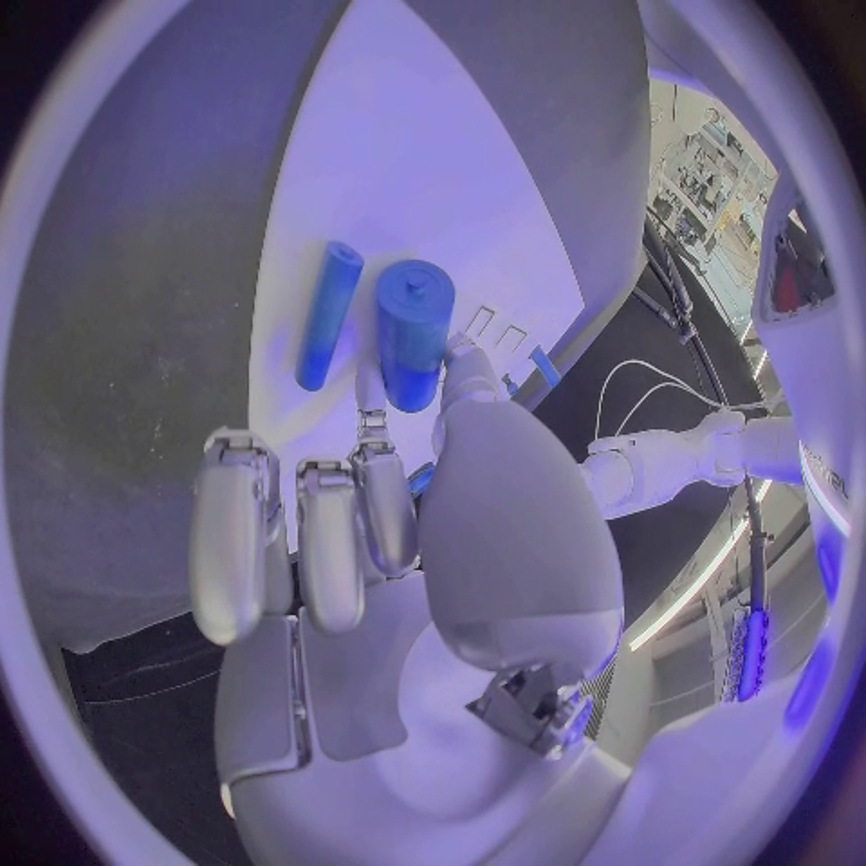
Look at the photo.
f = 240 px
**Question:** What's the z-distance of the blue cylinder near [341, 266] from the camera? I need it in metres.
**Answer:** 0.070 m

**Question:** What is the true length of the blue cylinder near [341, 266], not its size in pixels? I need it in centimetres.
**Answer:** 4.8 cm

